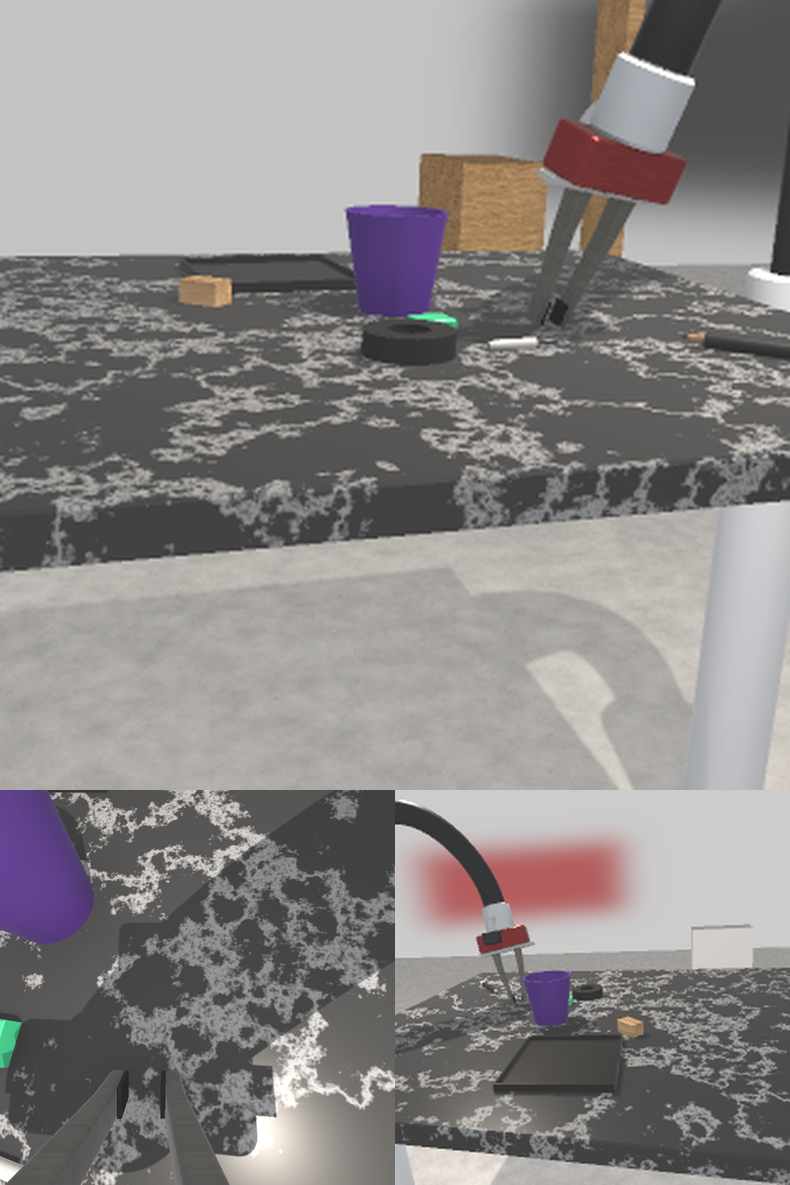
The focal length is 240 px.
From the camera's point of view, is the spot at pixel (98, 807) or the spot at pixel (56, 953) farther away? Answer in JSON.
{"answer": "spot at pixel (98, 807)"}
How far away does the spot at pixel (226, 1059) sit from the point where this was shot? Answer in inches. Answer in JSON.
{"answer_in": 5.2}
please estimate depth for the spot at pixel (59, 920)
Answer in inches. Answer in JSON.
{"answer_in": 5.4}
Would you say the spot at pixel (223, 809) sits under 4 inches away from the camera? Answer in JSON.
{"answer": false}
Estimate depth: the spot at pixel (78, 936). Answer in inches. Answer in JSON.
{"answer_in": 6.1}
